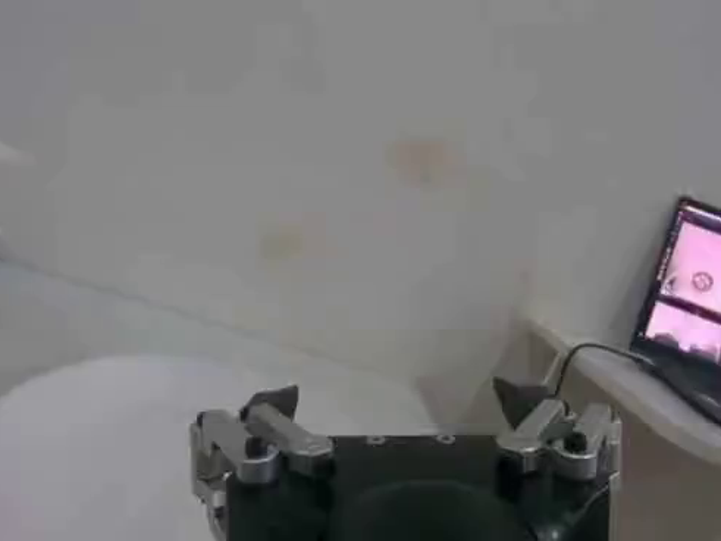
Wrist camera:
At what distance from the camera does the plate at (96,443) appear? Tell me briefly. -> Looks like 36.8 cm.
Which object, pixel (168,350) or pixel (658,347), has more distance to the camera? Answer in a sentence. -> Pixel (658,347) lies farther out.
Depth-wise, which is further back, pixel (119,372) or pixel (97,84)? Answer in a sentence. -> Pixel (97,84) is more distant.
